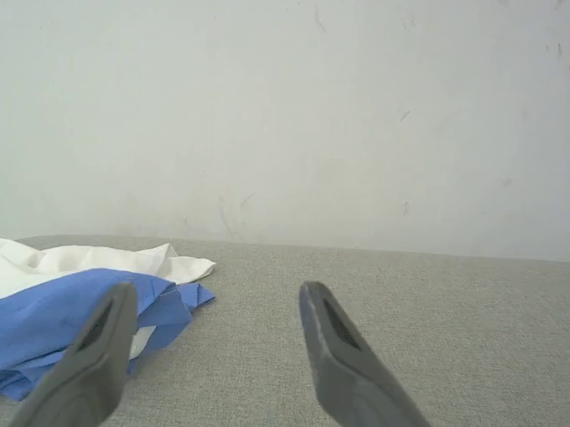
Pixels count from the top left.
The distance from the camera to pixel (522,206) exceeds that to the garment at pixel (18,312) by 41 centimeters.
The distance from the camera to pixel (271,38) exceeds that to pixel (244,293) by 15 centimeters.
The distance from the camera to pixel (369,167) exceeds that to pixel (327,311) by 50 centimeters.
